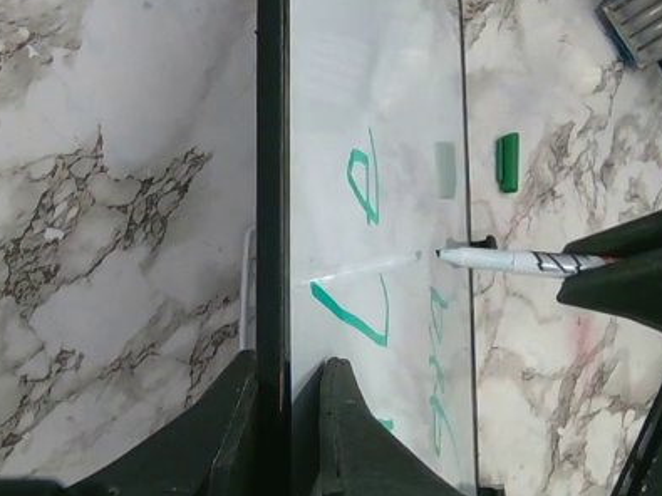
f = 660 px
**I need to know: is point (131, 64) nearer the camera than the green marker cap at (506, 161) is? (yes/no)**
Yes

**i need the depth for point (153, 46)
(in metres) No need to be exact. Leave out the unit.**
0.34

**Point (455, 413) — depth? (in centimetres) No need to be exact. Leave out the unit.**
32

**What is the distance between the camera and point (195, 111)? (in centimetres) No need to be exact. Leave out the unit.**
35

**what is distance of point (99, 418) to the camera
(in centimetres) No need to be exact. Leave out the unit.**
30

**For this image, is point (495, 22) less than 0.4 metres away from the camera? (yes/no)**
No

